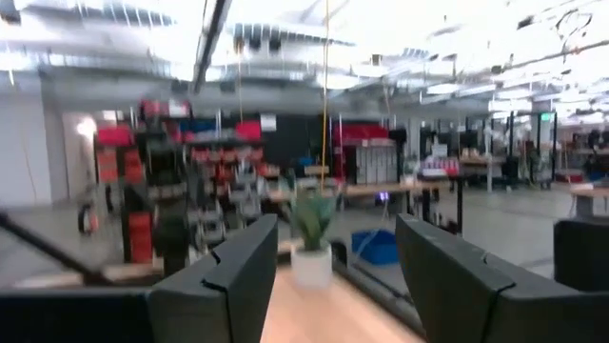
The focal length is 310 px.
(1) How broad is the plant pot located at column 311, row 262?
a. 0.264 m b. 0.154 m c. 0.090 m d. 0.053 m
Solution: c
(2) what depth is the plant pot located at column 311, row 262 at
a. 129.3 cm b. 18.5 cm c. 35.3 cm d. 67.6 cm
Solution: d
